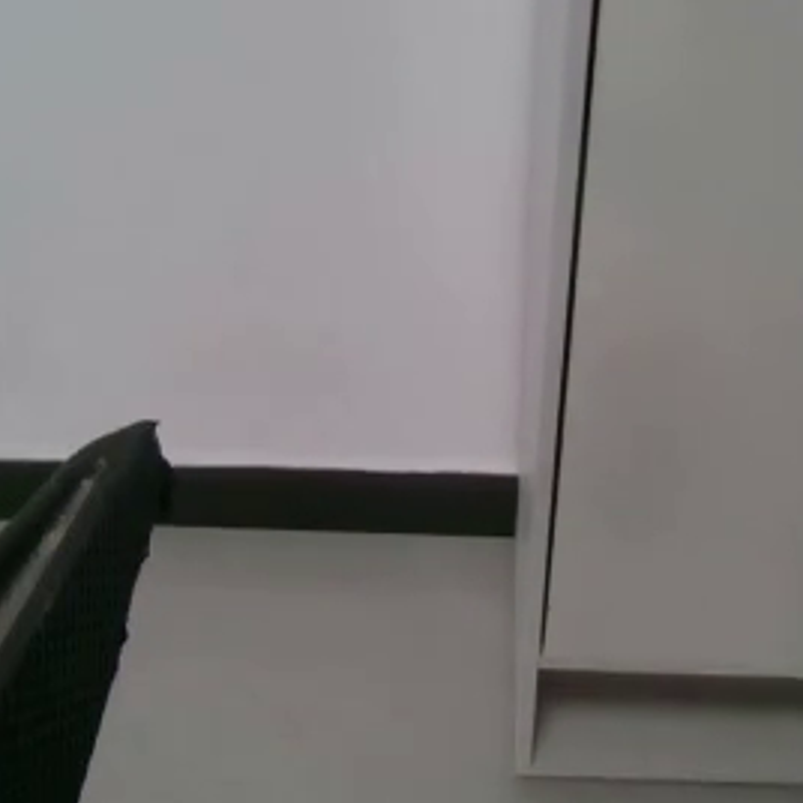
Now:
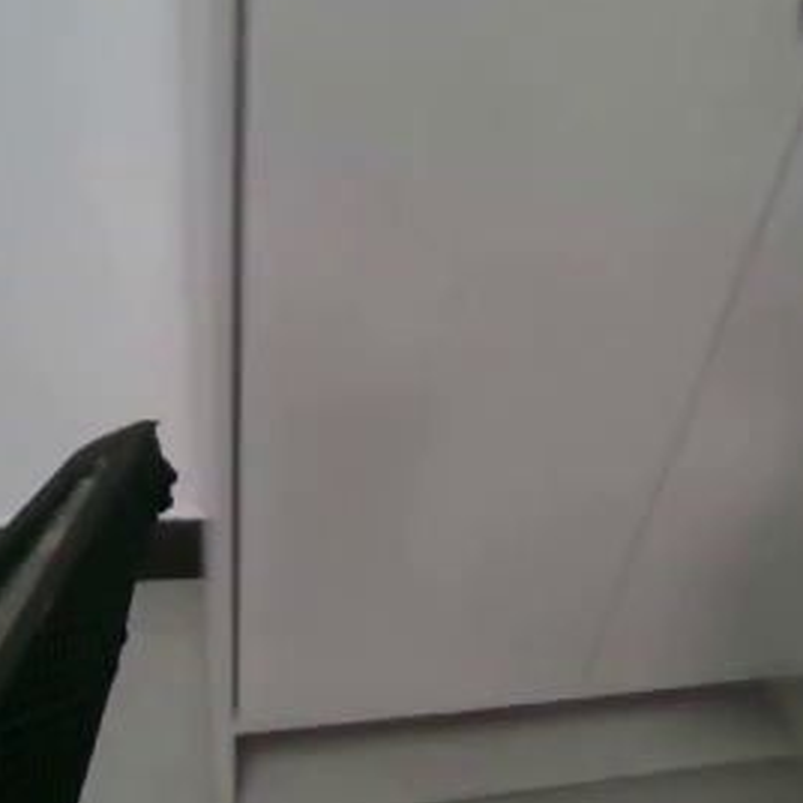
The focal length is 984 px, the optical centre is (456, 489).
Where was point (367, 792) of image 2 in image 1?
[666, 766]
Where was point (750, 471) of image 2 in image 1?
out of view
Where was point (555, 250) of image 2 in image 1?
out of view
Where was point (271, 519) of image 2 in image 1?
[606, 410]
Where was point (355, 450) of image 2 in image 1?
[701, 339]
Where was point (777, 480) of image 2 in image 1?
out of view
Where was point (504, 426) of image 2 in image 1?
out of view
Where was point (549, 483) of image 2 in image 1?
out of view
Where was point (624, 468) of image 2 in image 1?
out of view
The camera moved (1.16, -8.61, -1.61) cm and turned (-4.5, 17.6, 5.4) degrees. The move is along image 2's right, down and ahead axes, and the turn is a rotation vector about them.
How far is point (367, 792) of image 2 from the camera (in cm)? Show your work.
In image 1: (666, 766)
Lens distortion: small
Corrected for the turn = (666, 766) rotated by (4.5, -17.6, -5.4) degrees = (380, 673)
Parallax in y = 673 - 792 = -119 px
Pixels from centre = 673 - 489 = 184 px
Depth = (focal length * move down - pixels from centre * move ahead) / parallax = (984 * (-8.61) - 184 * (-1.61)) / (-119) = (-8472.24 - (-296.24)) / (-119) = -8176 / (-119) = 68.7 cm
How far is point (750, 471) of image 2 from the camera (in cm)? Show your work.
In image 1: out of view, so can't triangulate
Estimated depth: about 53.0 cm
